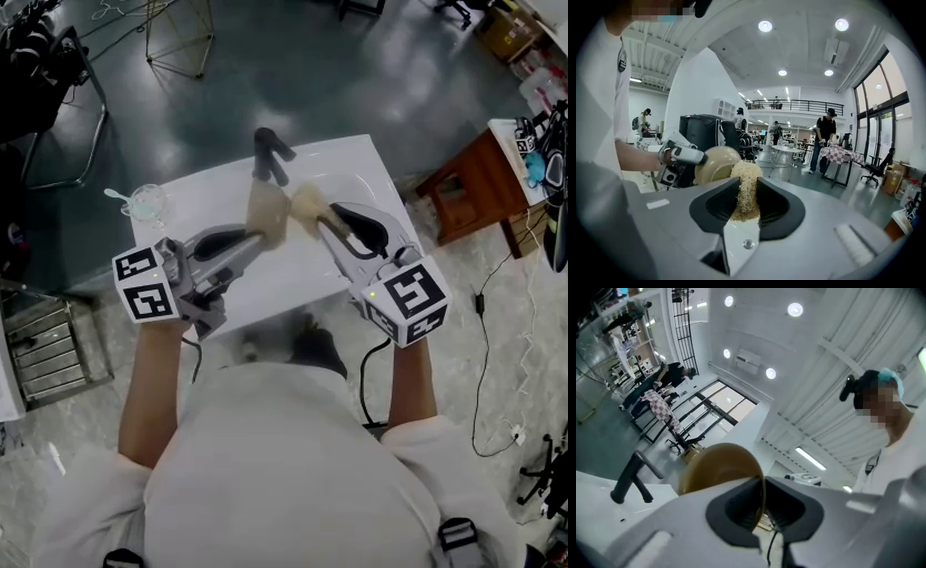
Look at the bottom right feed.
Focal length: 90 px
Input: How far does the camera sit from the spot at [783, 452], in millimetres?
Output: 3977 mm.
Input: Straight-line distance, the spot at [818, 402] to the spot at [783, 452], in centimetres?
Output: 284 cm.
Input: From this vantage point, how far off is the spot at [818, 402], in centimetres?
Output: 165 cm.
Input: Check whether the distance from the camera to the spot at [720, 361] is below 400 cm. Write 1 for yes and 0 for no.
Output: 0
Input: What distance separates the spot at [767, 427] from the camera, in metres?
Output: 2.97 m.
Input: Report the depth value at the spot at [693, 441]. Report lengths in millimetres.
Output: 2990 mm.
